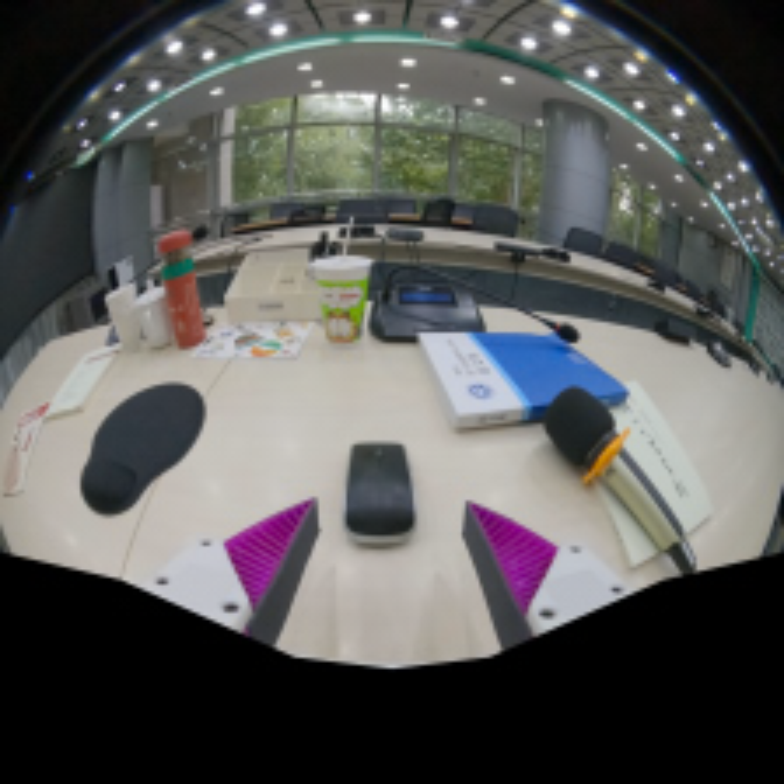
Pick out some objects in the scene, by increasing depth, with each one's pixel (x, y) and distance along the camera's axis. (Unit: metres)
- black computer mouse: [379, 498], 0.232 m
- black microphone: [582, 428], 0.263 m
- blue and white book: [484, 379], 0.381 m
- red bottle: [176, 274], 0.405 m
- green and white cup: [341, 278], 0.411 m
- black microphone: [561, 330], 0.468 m
- colorful sticker sheet: [271, 341], 0.500 m
- beige box: [267, 285], 0.569 m
- black office chair: [309, 215], 2.326 m
- black office chair: [439, 211], 2.442 m
- black office chair: [582, 239], 2.576 m
- black office chair: [491, 218], 2.612 m
- black office chair: [617, 253], 2.849 m
- black office chair: [278, 211], 3.581 m
- black office chair: [404, 204], 3.909 m

